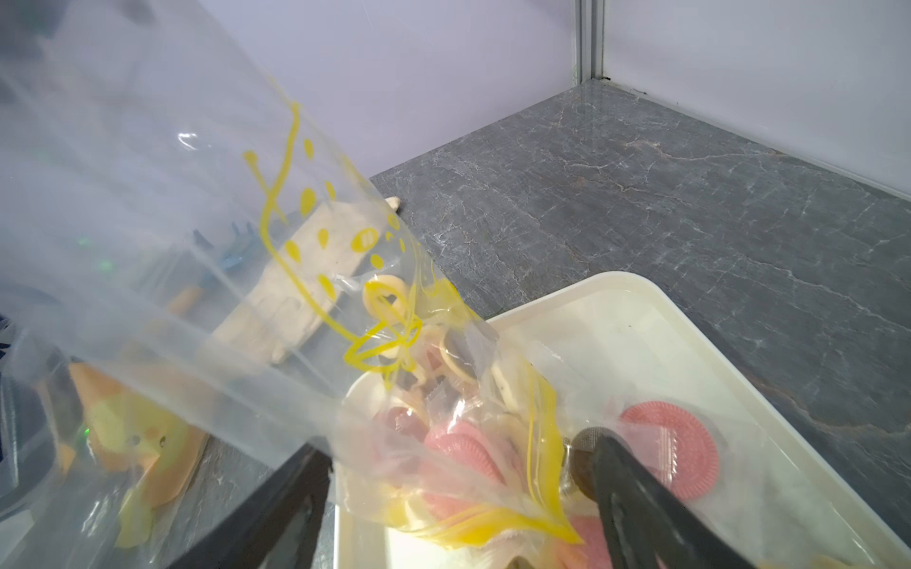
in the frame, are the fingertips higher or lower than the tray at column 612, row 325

In the frame, the fingertips appear lower than the tray at column 612, row 325.

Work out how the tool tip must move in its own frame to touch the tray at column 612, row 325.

Move the gripper 10.5 cm to the right, 3.8 cm down and 12.0 cm forward.

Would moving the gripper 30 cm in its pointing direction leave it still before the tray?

no

